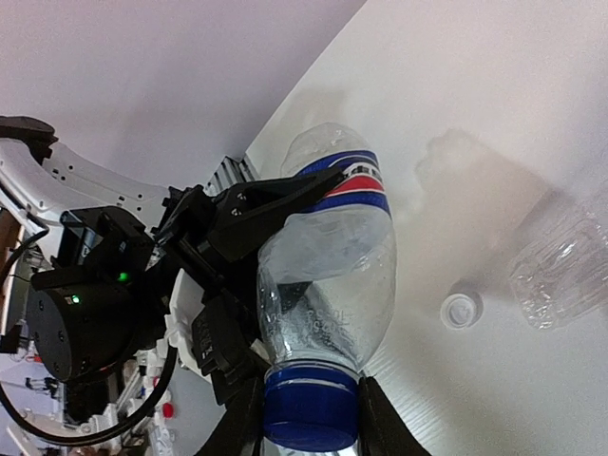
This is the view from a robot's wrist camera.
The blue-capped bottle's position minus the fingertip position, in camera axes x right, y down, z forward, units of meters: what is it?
(0.007, -0.032, 0.033)
